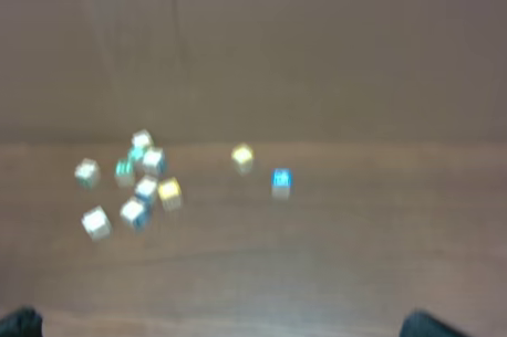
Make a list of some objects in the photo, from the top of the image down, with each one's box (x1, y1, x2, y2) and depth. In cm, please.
1. small white cube: [132, 129, 154, 148]; 69.8 cm
2. small yellow cube: [231, 144, 254, 175]; 64.5 cm
3. small green cube: [127, 147, 147, 166]; 66.9 cm
4. small white cube: [142, 148, 166, 176]; 65.8 cm
5. small white cube: [74, 159, 100, 189]; 65.3 cm
6. small green cube: [114, 159, 135, 187]; 65.0 cm
7. small blue cube: [272, 169, 292, 199]; 60.7 cm
8. small white cube: [135, 176, 158, 207]; 60.8 cm
9. small yellow cube: [158, 178, 182, 211]; 59.8 cm
10. small white cube: [121, 198, 149, 230]; 57.6 cm
11. small white cube: [82, 207, 112, 240]; 57.0 cm

